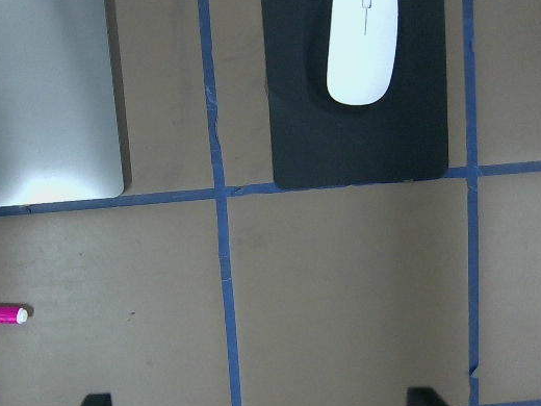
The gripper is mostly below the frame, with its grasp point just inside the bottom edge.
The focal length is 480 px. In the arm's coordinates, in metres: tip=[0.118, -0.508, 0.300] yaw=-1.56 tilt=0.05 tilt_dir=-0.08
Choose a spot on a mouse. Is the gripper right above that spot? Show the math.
Mouse: pixel (365, 2)
Going straight down, the gripper lands at: (232, 266)
Gap right in the image ≈ 0.116 m
Gap up in the image ≈ 0.231 m
Image right, in the arm's axes = (cos(yaw), sin(yaw)) = (cos(-1.56), sin(-1.56)) = (0.011, -1.000)
Image up, in the arm's axes = (-sin(yaw), cos(yaw)) = (1.000, 0.011)
Move = gap right * image right + gap up * image up = 0.116 * (0.011, -1.000) + 0.231 * (1.000, 0.011) = (0.232, -0.113) m
Target = tip + move = (0.118, -0.508) + (0.232, -0.113) = (0.350, -0.621) m
Length of the move = sqrt(0.232^2 + (-0.113)^2) = 0.258 m
Lined up (within 0.02 m)? 0.258 >= 0.02, so no
